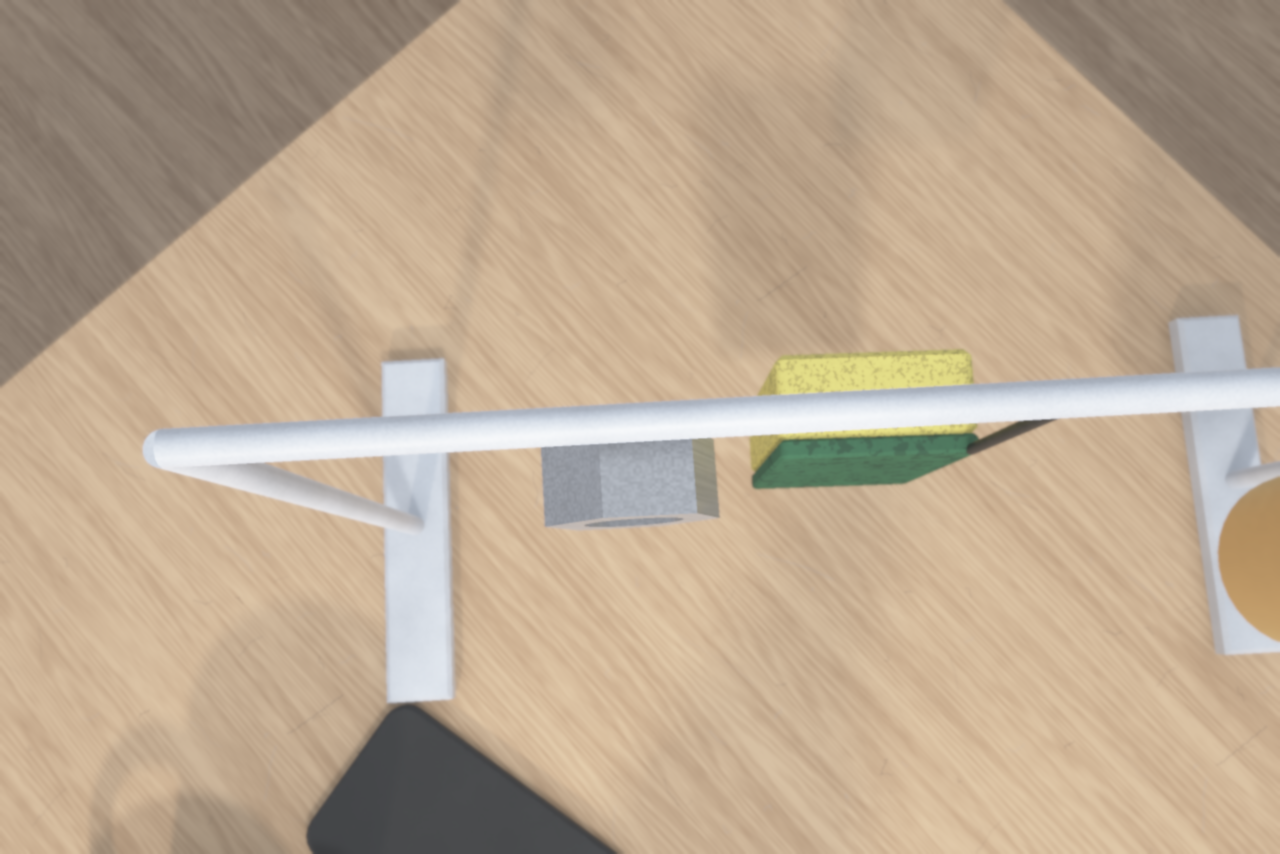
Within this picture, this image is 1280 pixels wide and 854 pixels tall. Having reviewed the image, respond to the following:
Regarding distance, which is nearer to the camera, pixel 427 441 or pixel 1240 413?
pixel 427 441

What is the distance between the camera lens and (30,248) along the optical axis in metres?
1.264

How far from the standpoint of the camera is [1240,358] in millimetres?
495

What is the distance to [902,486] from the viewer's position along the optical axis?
0.497m

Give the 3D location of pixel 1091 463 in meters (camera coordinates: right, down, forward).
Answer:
(0.219, 0.018, 0.499)

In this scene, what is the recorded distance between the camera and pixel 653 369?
1.661 feet

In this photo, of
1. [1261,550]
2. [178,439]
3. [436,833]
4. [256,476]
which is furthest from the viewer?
[436,833]

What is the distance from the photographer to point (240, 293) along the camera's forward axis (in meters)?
0.513

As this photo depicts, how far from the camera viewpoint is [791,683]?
0.482 metres

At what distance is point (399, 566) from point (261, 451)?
26.4cm

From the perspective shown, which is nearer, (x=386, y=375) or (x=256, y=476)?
(x=256, y=476)

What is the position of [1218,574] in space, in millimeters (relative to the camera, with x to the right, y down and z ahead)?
(269, 69, 479)

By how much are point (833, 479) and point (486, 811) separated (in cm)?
22.7

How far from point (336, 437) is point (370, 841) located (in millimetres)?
307

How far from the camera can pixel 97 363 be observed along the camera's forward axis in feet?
1.664

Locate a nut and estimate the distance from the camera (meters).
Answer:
(629,484), 0.237 meters

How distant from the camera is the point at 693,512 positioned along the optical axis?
23.9 centimetres

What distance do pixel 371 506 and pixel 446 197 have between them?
198mm
